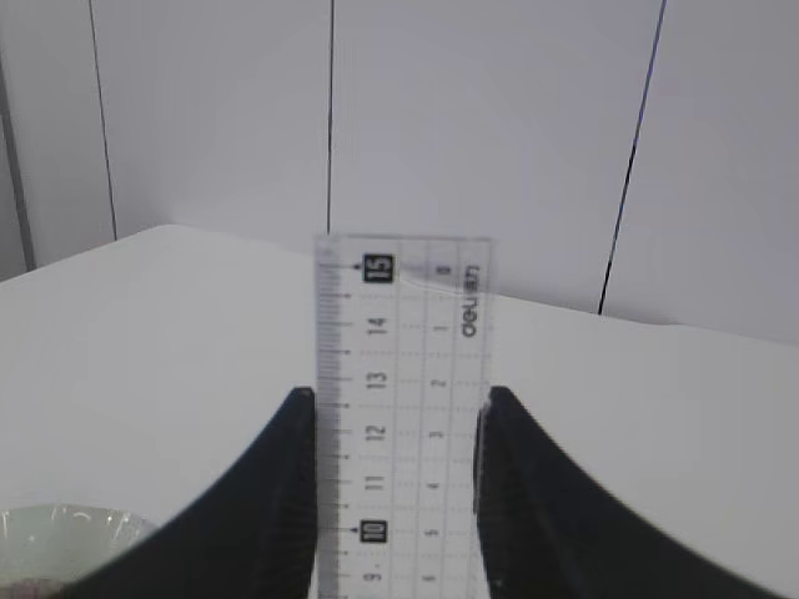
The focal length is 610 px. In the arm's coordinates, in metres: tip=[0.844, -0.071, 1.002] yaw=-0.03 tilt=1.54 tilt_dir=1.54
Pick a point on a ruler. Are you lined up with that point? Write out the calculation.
Ruler: at (403, 302)
Where the gripper would land, going straight down: (396, 404)
Error right in the picture: about 0.000 m
Error up in the picture: about 0.002 m
Picture right, in the arm's axes = (cos(yaw), sin(yaw)) = (cos(-0.03), sin(-0.03)) = (1.000, -0.030)
Picture up, in the arm's axes = (-sin(yaw), cos(yaw)) = (0.030, 1.000)
Move = error right * picture right + error up * picture up = 0.000 * (1.000, -0.030) + 0.002 * (0.030, 1.000) = (0.000, 0.002) m
Target = tip + move = (0.844, -0.071) + (0.000, 0.002) = (0.844, -0.069) m
Length of the move = sqrt(0.000^2 + 0.002^2) = 0.002 m
Lined up (within 0.02 m)? 0.002 < 0.02, so yes
